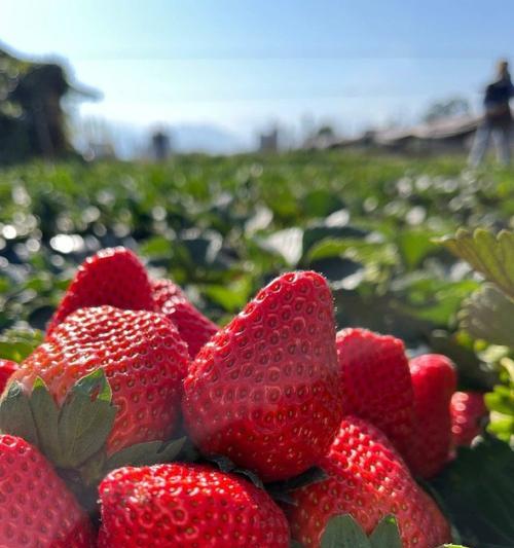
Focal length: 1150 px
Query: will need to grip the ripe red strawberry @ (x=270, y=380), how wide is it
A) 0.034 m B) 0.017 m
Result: A
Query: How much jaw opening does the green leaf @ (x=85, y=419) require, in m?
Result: 0.011 m.
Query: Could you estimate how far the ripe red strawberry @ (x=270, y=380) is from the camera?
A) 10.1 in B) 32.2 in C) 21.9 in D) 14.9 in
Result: A
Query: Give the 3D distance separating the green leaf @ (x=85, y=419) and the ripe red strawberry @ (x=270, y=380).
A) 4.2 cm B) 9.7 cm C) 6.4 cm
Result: A
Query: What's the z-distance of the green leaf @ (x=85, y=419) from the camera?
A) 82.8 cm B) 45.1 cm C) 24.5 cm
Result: C
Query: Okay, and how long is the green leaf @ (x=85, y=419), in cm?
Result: 2.2 cm.
